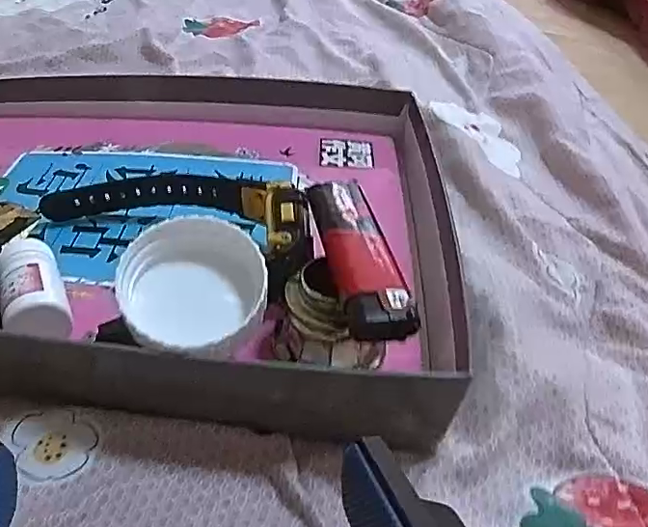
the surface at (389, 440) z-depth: 20.0 cm
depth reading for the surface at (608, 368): 24.4 cm
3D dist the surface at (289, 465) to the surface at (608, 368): 15.2 cm
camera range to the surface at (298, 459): 19.7 cm
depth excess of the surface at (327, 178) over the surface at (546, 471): 12.6 cm
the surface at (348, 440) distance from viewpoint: 20.2 cm
